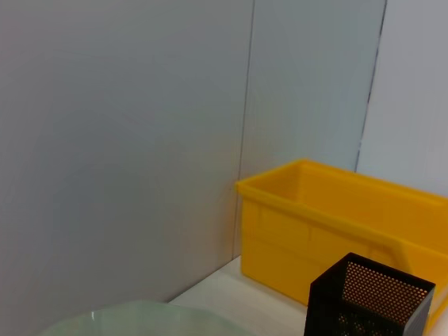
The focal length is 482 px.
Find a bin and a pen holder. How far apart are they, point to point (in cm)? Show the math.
Bin: pixel (348, 229), depth: about 45.1 cm
Pen holder: pixel (364, 325), depth: about 34.6 cm
Difference across the image: about 6.3 cm
Depth difference = 45.1 - 34.6 = 10.5 cm
Straight-line distance = sqrt(difference across the image^2 + depth difference^2) = sqrt(6.3^2 + 10.5^2) = 12.2 cm
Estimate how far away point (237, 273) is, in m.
0.582
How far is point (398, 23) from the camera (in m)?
0.787
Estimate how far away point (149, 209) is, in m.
0.456
